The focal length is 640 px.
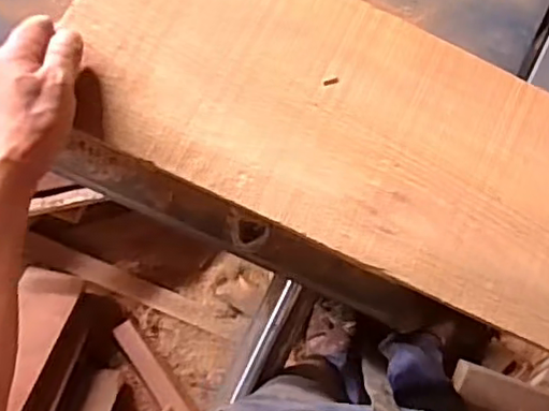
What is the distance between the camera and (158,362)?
1337mm

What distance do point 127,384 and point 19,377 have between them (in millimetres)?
247

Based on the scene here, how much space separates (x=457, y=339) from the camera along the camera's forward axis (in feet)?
4.149

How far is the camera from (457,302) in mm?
567

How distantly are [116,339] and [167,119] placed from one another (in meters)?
0.839

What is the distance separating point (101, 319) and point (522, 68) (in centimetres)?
98.9

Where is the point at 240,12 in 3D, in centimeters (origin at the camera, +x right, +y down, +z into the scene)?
(-2.7, -17.8, 61.9)

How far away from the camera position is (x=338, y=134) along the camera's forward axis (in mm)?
594

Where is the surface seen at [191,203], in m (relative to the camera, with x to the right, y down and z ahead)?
(-0.072, -0.002, 0.637)

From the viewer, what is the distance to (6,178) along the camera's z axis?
0.503 m

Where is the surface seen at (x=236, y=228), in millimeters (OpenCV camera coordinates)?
(-31, 21, 625)

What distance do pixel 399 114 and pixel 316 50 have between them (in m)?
0.097

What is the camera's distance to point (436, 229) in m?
0.575

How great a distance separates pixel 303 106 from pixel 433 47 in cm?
13.9

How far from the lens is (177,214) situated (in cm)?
64.2

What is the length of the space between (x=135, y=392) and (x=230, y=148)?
0.888 m

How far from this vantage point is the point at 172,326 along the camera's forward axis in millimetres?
1341

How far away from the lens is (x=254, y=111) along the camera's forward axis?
0.597 meters
